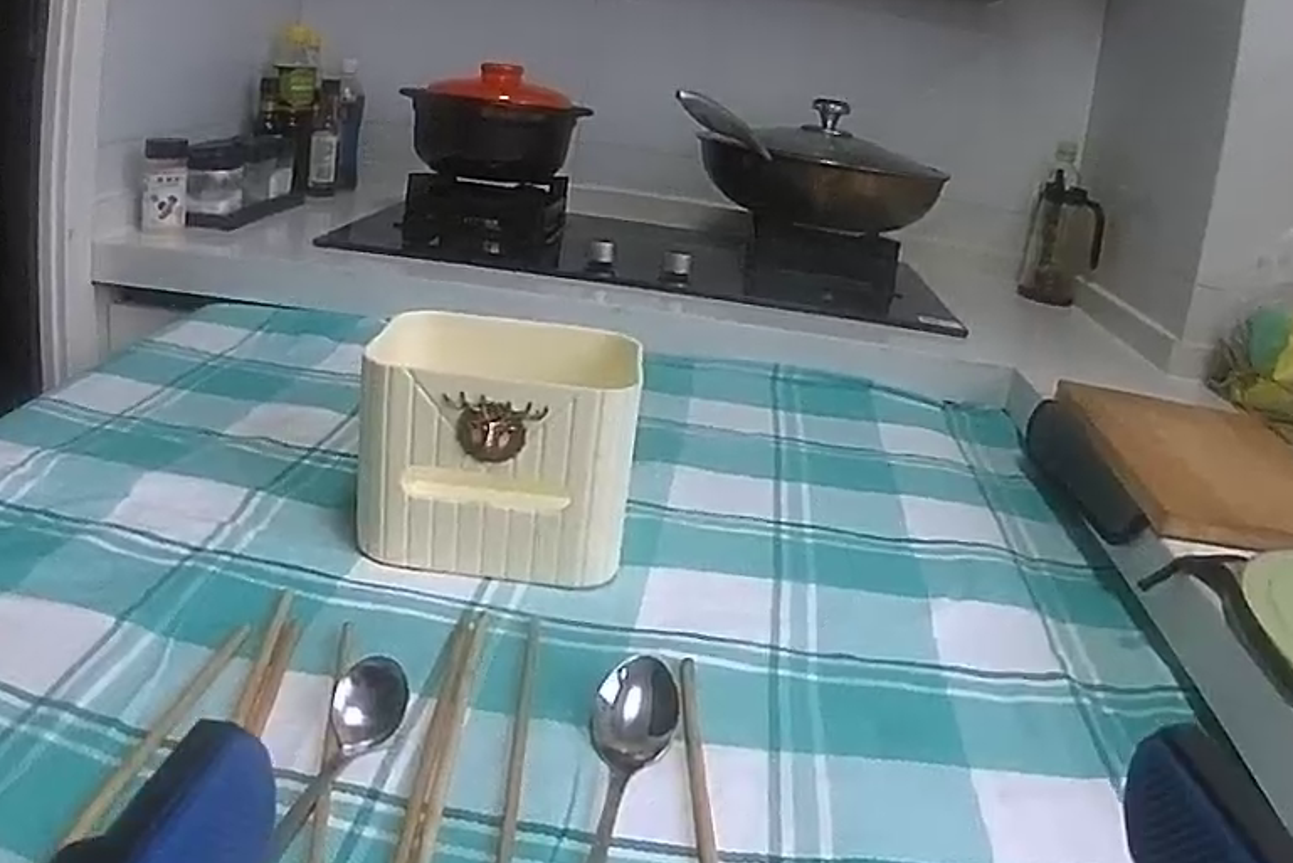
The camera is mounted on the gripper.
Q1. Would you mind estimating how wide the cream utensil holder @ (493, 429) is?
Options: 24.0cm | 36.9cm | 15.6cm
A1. 15.6cm

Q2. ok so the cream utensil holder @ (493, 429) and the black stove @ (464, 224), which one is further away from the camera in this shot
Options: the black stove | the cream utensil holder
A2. the black stove

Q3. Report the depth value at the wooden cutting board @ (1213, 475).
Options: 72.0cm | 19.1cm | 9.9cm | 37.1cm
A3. 72.0cm

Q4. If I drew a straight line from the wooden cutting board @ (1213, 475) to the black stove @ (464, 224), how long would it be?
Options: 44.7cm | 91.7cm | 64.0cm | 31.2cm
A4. 91.7cm

